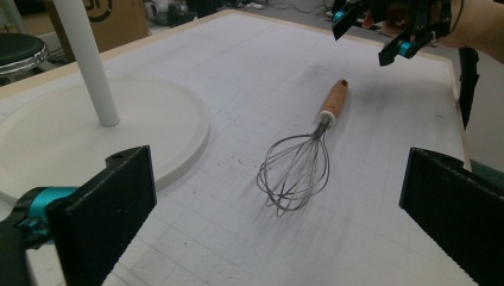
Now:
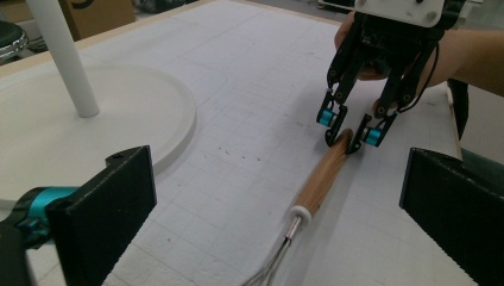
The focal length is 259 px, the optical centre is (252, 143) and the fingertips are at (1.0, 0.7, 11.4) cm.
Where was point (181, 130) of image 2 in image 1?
[196, 139]
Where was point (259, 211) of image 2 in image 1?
[271, 217]
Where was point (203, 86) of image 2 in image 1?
[217, 97]
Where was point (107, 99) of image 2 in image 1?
[126, 110]
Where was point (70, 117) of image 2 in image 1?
[93, 126]
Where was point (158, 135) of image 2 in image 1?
[174, 144]
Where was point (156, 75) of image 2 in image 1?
[172, 87]
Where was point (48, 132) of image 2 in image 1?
[72, 141]
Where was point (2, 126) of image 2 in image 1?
[32, 135]
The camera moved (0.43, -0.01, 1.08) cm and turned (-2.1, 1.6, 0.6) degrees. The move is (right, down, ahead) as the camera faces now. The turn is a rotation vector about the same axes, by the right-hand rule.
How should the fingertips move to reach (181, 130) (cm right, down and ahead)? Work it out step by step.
In image 1: (196, 139)
Lens distortion: small
Without the rotation = (196, 139) rotated by (2.1, -1.6, -0.6) degrees = (188, 130)
Disparity in x = 188 - 181 = 7 px, too small to triangulate
Estimated depth ≈ 25.0 cm
Right of the camera = (x - centre x) · depth / focal length = (181 - 252) · 25.0 / 259 = -6.9 cm
Down from the camera = (y - centre y) · depth / focal length = (130 - 143) · 25.0 / 259 = -1.3 cm
From the fingertips = (right, down, depth) - fingertips = (-6.9, -1.3, 25.0) - (1.0, 0.7, 11.4) = (-7.9, -2.0, 13.6) cm
Is that point where the fingertips would close? no
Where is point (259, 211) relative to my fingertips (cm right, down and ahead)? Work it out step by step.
In image 1: (271, 217)
Lens distortion: small
Without the rotation = (271, 217) rotated by (2.1, -1.6, -0.6) degrees = (264, 207)
Disparity in x = 264 - 259 = 5 px, too small to triangulate
Estimated depth ≈ 20.4 cm
Right of the camera = (x - centre x) · depth / focal length = (259 - 252) · 20.4 / 259 = 0.6 cm
Down from the camera = (y - centre y) · depth / focal length = (211 - 143) · 20.4 / 259 = 5.4 cm
From the fingertips = (right, down, depth) - fingertips = (0.6, 5.4, 20.4) - (1.0, 0.7, 11.4) = (-0.4, 4.7, 9.0) cm
Is that point where the fingertips would close? no
